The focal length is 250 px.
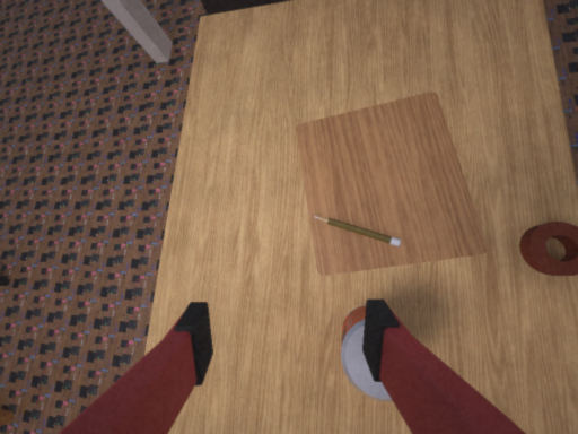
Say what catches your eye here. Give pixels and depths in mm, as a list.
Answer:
- pencil (360, 231): 365 mm

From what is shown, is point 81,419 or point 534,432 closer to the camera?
point 81,419

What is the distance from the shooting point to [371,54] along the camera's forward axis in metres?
0.435

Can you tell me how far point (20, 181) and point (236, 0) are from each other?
2.194 metres

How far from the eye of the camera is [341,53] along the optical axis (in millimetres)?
449

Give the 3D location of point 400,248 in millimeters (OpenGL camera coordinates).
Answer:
(158, -44, -358)

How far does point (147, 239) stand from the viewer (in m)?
1.474

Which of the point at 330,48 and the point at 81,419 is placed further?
the point at 330,48

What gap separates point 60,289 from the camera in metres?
1.525

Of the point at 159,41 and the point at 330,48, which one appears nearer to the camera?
the point at 330,48

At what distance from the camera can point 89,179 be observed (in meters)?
1.668

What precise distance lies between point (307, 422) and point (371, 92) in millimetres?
501

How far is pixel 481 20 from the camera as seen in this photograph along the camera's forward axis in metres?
0.407

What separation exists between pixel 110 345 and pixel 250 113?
5.132 feet

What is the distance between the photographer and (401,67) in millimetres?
419

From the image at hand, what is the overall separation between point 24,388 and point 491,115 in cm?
236.9

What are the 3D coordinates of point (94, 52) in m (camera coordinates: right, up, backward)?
(-1.493, 1.260, -1.936)

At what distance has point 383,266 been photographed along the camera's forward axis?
0.357 meters
